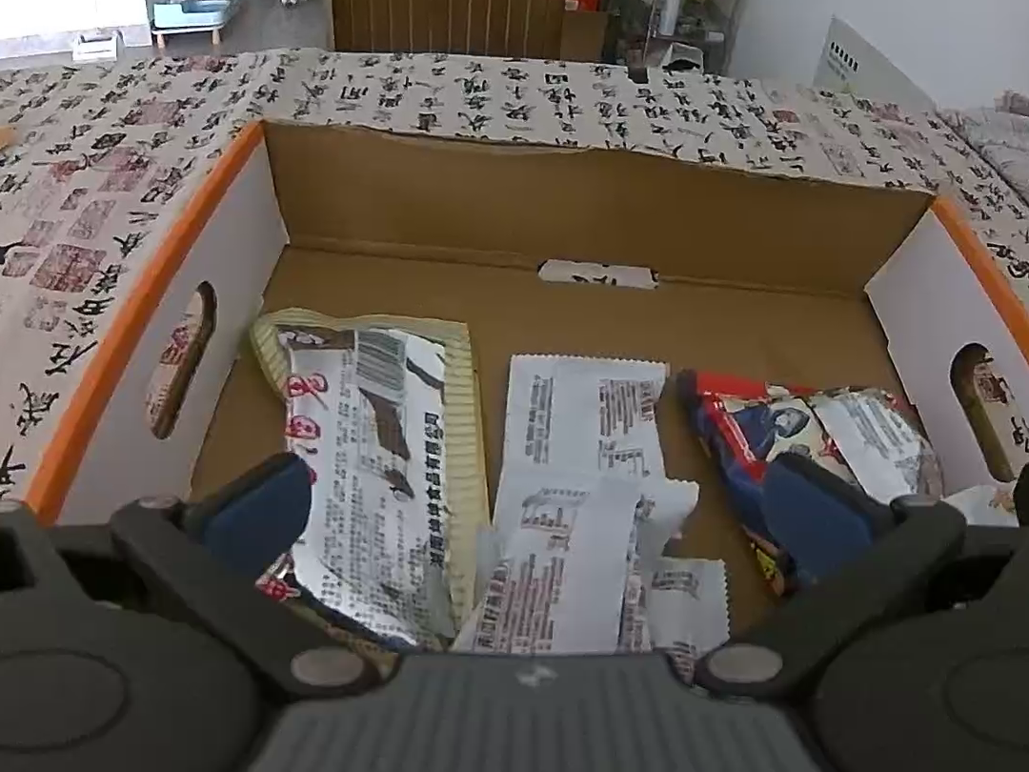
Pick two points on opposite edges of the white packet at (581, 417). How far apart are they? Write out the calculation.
Real span ~ 5.6 cm
Edges: (505, 415), (655, 419)
Span in pixels = sqrt((655 - 505)**2 + (419 - 415)**2) = 150 px
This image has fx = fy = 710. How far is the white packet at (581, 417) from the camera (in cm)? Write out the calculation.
Distance = focal length * real span / span in pixels = 710 * 5.6 / 150 = 26.5 cm
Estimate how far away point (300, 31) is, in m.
2.457
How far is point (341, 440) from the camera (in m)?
0.227
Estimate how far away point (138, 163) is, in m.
0.385
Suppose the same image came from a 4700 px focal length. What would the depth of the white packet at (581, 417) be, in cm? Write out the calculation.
Distance = focal length * real span / span in pixels = 4700 * 5.6 / 150 = 175.5 cm
